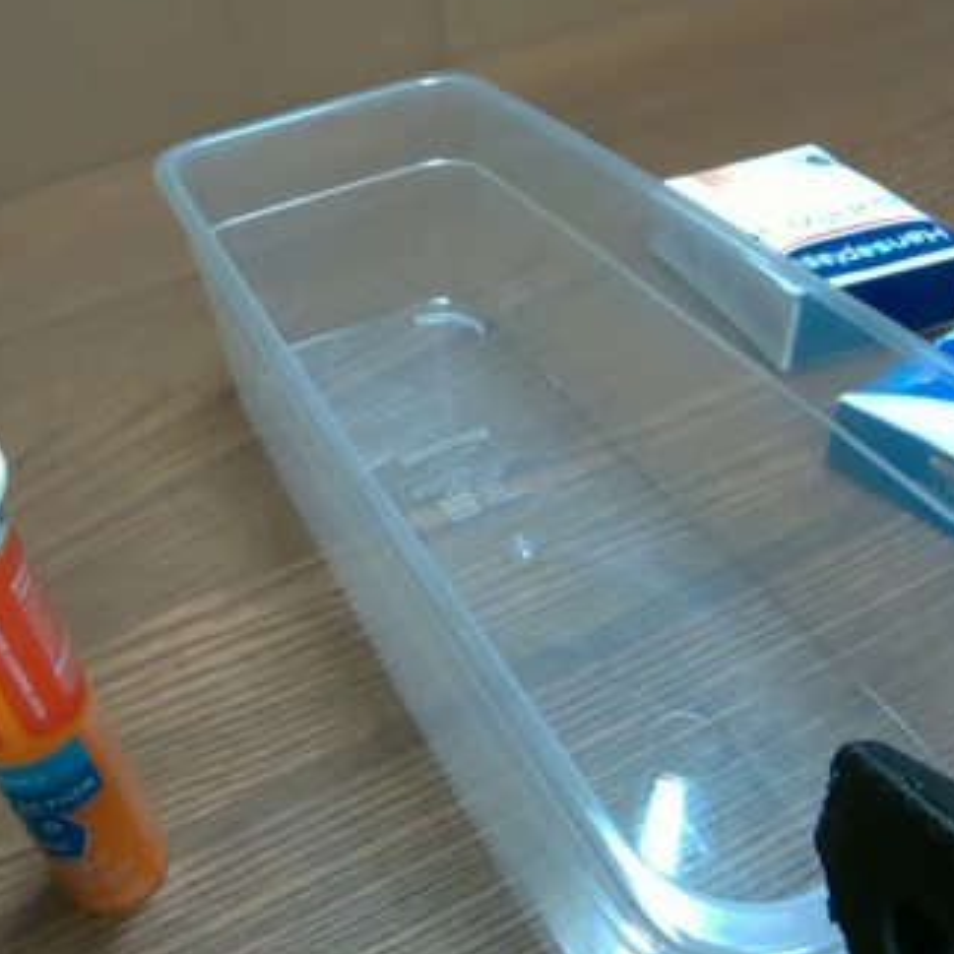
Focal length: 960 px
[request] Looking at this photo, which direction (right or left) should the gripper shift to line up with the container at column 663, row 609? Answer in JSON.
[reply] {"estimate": "right"}
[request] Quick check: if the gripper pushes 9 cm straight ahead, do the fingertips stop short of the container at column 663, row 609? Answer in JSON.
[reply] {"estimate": true}
